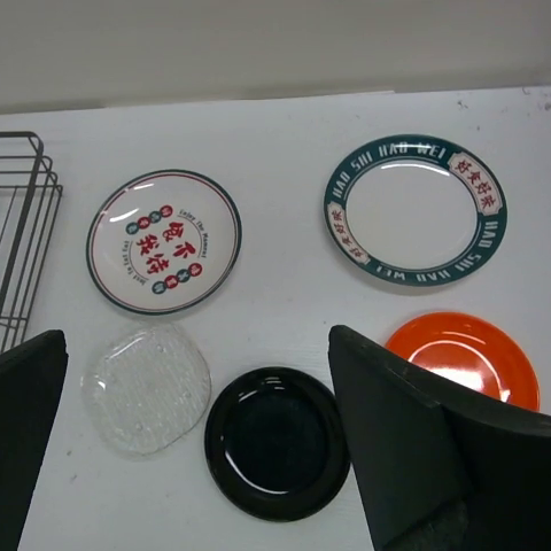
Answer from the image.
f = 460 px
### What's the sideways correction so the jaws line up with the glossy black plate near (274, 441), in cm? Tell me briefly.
7.0 centimetres to the right, more or less.

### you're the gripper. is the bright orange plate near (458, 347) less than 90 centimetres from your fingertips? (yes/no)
Yes

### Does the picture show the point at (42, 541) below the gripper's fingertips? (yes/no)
Yes.

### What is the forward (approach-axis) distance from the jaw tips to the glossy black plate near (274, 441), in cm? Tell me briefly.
9.0 centimetres or so.

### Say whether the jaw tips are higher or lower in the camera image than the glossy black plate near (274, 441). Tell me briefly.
In the camera image, the jaw tips appear higher than the glossy black plate near (274, 441).

